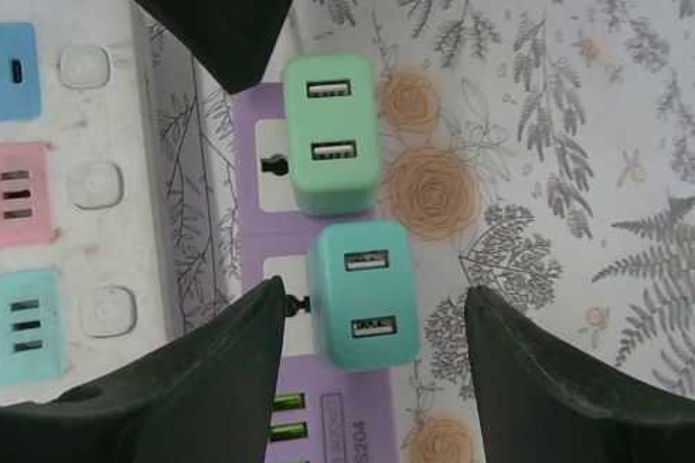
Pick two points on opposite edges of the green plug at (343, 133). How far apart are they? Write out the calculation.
Physical size ≈ 2.5 cm
Edges: (287, 138), (378, 130)
Size in the image = √((378 - 287)² + (138 - 130)²) = 91 px
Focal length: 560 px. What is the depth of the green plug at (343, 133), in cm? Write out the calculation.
Distance = focal length · physical size / size in the image = 560 · 2.5 / 91 = 15.4 cm
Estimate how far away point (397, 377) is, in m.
0.224
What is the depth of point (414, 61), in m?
0.250
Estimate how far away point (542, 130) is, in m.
0.258
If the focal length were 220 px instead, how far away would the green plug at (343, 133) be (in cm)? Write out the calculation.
Distance = focal length · physical size / size in the image = 220 · 2.5 / 91 = 6.0 cm
